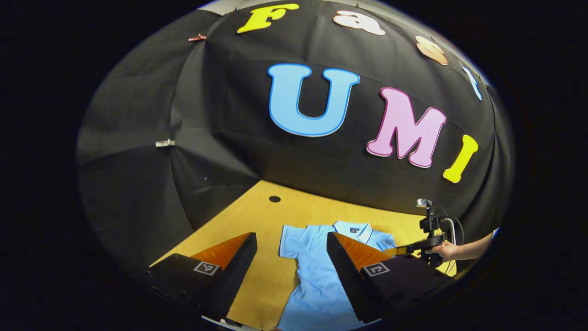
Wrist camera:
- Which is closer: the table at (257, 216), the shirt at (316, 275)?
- the shirt
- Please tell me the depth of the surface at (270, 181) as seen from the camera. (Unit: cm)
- 76.9 centimeters
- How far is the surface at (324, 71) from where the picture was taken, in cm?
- 40.5 centimeters
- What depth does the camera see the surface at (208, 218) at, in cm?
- 65.3 centimeters
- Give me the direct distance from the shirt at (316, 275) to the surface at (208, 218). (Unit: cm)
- 63.8 centimeters
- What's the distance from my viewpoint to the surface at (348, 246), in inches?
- 4.3 inches
